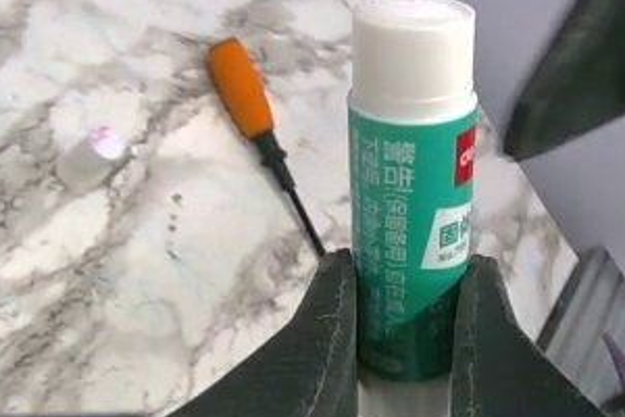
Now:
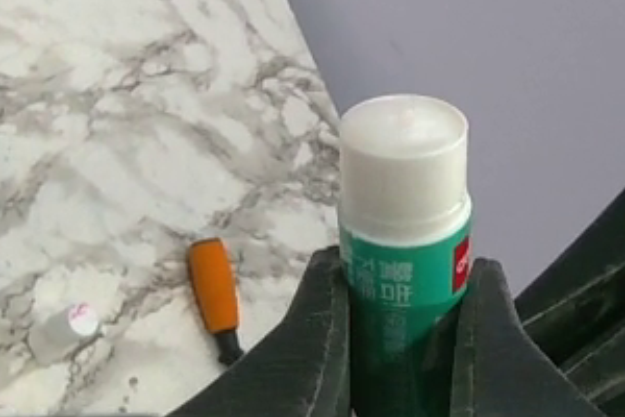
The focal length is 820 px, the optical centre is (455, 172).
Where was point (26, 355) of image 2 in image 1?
[58, 188]
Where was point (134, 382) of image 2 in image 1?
[178, 198]
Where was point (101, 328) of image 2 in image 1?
[130, 149]
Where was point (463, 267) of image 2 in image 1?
moved
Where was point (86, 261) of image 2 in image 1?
[99, 82]
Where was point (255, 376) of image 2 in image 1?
on the gripper
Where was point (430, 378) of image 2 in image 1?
on the gripper
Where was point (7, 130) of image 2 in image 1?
out of view
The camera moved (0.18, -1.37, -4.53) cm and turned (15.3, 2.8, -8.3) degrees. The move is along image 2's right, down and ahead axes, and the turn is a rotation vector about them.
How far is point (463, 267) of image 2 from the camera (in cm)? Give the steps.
Match in image 1: it moved, so can't triangulate
Depth by eye ≈ 12.4 cm
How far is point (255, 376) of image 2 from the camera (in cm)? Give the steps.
Match in image 1: it moves with the camera, so can't triangulate
Depth by eye ≈ 9.1 cm
